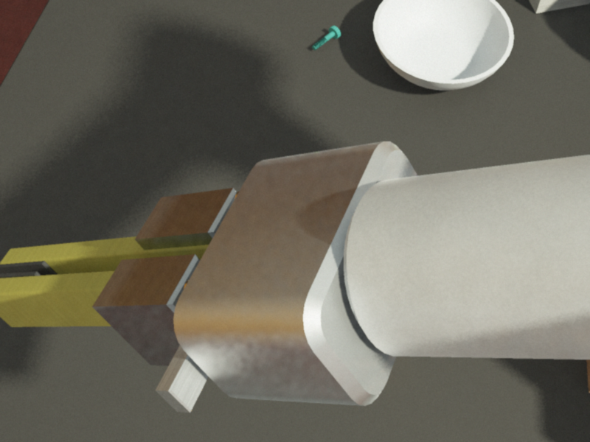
Checking pixel (x=15, y=342) against the bowl located at (x=443, y=40), the one with less depth is pixel (x=15, y=342).
The real-world distance between the bolt located at (x=332, y=34) and the bowl located at (x=443, y=40) is approximately eight centimetres.
In this photo, of pixel (x=504, y=31) and pixel (x=63, y=309), the one closer to the camera is pixel (x=63, y=309).
As the crow flies, pixel (x=469, y=36) to pixel (x=247, y=164) is twenty centimetres.
Looking through the camera, the bolt located at (x=332, y=34) is about sixty-six centimetres away.
The camera sees pixel (x=469, y=36) at a depth of sixty-seven centimetres.
The direct distance between pixel (x=461, y=0) and pixel (x=173, y=206) works out to forty-four centimetres.
Going straight from pixel (x=15, y=342) to pixel (x=63, y=309) covers twenty-six centimetres.
